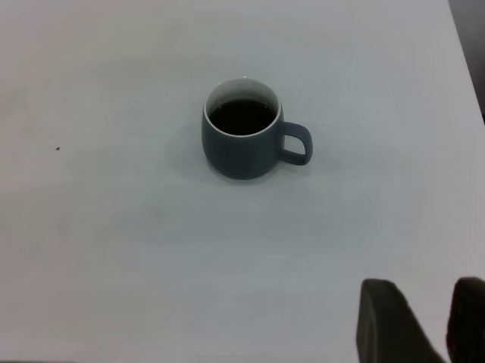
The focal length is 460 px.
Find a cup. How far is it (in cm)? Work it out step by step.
Position in the image: (239, 156)
Endpoints: (239, 78), (265, 173)
Size in the image = √((265 − 239)² + (173 − 78)²) = 98 px
True size ≈ 11.2 cm
Depth = focal length × true size / size in the image = 460 × 11.2 / 98 = 52.6 cm
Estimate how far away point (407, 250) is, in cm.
50.1
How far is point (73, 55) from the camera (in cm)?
62.8
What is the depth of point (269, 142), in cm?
48.6
